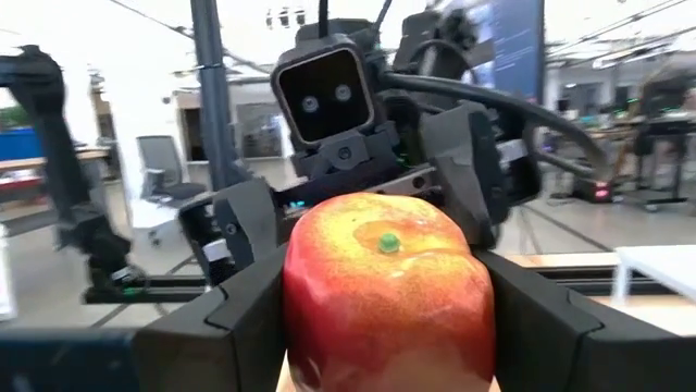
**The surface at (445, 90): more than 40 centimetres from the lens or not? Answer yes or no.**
no

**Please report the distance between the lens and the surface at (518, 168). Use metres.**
It's roughly 0.18 metres from the lens.

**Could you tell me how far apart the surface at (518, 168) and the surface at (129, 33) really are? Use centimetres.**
Approximately 442 centimetres.

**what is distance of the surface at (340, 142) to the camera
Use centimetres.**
It's roughly 18 centimetres from the lens.

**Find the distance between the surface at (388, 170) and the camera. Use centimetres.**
The surface at (388, 170) sits about 18 centimetres away.

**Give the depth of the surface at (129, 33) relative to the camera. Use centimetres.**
355 centimetres or so.

